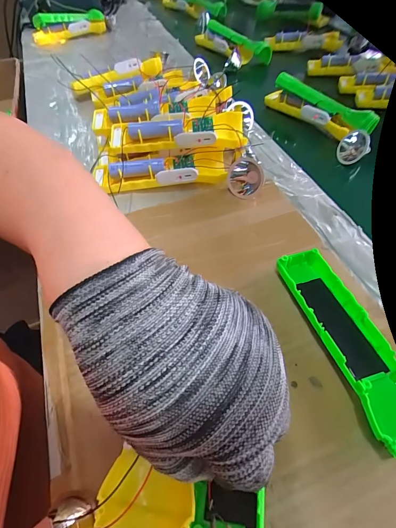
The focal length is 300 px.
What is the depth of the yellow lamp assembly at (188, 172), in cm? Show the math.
Edges: (92, 174), (264, 174)
Physical span: about 20.3 cm
Span in pixels = 264 - 92 = 172 px
Depth = focal length * physical span / span in pixels = 300 * 20.3 / 172 = 35.4 cm
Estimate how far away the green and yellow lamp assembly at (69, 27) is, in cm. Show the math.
Edges: (33, 32), (107, 27)
Physical span: about 17.5 cm
Span in pixels = sqrt((107 - 33)^2 + (32 - 27)^2) = 74 px
Depth = focal length * physical span / span in pixels = 300 * 17.5 / 74 = 70.9 cm
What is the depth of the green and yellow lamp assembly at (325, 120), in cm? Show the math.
Edges: (264, 98), (370, 145)
Physical span: about 17.2 cm
Span in pixels = sqrt((370 - 264)^2 + (145 - 98)^2) = 116 px
Depth = focal length * physical span / span in pixels = 300 * 17.2 / 116 = 44.5 cm
